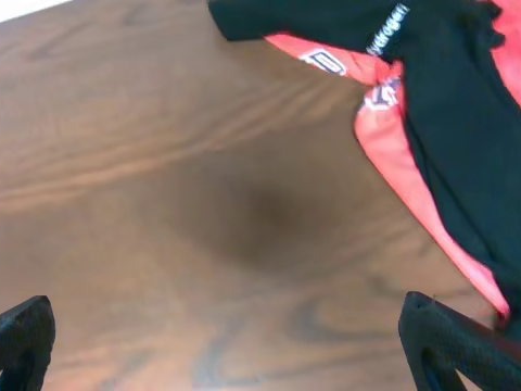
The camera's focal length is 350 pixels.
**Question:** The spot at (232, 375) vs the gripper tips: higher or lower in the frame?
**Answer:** Lower.

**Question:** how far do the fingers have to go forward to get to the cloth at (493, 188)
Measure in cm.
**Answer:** Approximately 21.4 cm.

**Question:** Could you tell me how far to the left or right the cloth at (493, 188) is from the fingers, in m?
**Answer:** Right: 0.238 m.

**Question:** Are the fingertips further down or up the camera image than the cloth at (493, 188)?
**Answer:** Down.

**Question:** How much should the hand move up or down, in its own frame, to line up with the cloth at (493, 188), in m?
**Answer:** Down: 0.053 m.

